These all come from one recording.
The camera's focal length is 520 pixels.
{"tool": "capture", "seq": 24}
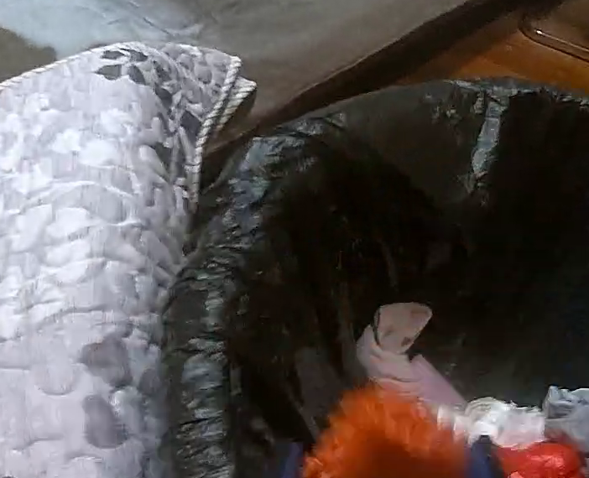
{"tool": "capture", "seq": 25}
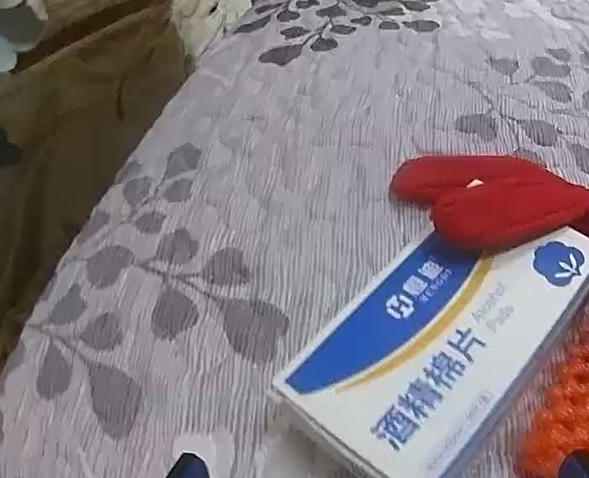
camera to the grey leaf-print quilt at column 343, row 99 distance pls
around 28 centimetres
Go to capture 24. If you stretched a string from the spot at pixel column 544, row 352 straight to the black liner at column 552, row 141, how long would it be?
around 14 centimetres
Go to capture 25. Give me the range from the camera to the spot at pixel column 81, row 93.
around 142 centimetres
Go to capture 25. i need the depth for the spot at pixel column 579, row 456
around 9 centimetres
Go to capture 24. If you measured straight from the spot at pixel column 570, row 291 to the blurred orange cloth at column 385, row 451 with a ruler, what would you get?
around 20 centimetres
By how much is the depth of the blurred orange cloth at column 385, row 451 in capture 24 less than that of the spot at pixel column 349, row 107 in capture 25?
12 centimetres
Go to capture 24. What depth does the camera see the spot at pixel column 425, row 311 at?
around 30 centimetres
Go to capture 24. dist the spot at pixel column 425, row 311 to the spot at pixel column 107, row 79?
around 26 centimetres
